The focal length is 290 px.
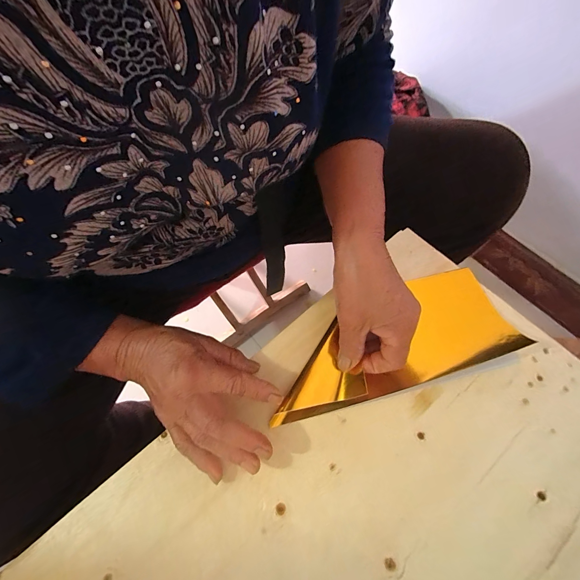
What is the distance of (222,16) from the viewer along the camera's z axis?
13.7cm

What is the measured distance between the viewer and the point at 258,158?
195mm

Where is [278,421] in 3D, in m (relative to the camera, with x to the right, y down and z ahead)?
(-0.010, 0.118, 0.257)

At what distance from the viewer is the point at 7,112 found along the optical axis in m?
0.129

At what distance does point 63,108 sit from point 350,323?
8.74 inches

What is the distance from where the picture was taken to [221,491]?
0.247 meters

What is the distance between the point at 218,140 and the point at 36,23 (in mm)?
87

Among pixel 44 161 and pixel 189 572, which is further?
pixel 189 572

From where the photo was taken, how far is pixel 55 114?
0.452ft

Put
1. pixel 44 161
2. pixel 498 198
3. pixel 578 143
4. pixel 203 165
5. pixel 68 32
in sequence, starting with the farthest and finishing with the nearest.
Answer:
pixel 578 143 > pixel 498 198 > pixel 203 165 > pixel 44 161 > pixel 68 32

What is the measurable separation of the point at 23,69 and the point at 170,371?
201 mm

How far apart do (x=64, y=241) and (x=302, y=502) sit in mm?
266

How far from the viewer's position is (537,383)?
275mm

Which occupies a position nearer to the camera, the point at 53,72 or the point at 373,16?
the point at 53,72

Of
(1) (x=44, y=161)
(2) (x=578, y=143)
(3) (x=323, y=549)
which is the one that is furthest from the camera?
(2) (x=578, y=143)

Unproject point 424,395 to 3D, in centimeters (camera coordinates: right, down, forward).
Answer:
(12.8, 10.0, 27.2)

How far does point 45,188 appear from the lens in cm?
15.6

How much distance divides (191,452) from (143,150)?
230 mm

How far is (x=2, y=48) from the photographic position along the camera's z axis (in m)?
0.116

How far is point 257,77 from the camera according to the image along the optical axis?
6.24 inches

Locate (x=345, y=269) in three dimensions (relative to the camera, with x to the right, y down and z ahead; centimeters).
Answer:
(4.6, -1.7, 23.5)

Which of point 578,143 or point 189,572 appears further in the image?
point 578,143

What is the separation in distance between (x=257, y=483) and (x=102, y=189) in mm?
254
